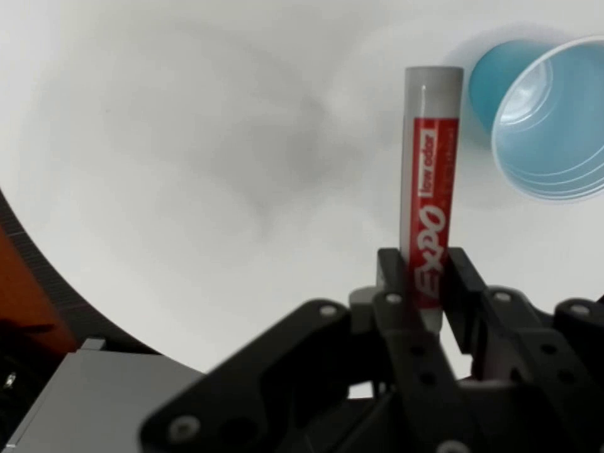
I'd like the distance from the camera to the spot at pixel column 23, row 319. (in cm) Around 146.2 cm.
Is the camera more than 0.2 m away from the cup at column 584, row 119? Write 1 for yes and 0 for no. 1
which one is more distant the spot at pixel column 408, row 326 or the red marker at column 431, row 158 The red marker at column 431, row 158.
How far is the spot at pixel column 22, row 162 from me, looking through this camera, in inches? Around 16.1 in.
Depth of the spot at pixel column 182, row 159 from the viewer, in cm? Around 40.1 cm.
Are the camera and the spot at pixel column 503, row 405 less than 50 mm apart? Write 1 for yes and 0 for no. 0
